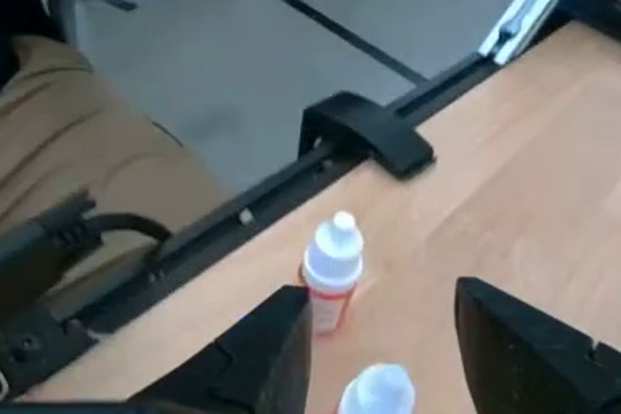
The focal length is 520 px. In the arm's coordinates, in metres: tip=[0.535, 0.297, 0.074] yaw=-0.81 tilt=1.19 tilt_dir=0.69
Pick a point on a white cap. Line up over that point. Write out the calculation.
White cap: at (376, 405)
Where the gripper would land: (360, 362)
Gap right in the picture ≈ 0.003 m
Gap up in the picture ≈ -0.011 m
Picture right, in the arm's axes = (cos(yaw), sin(yaw)) = (cos(-0.81), sin(-0.81)) = (0.689, -0.724)
Picture up, in the arm's axes = (-sin(yaw), cos(yaw)) = (0.724, 0.689)
Move = gap right · picture right + gap up · picture up = 0.003 · (0.689, -0.724) + (-0.011) · (0.724, 0.689) = (-0.006, -0.010) m
New position = tip + move = (0.535, 0.297) + (-0.006, -0.010) = (0.529, 0.287) m
Length of the move = √((-0.006)² + (-0.010)²) = 0.012 m
Lined up to begin with (within 0.02 m)? 0.012 < 0.02, so yes
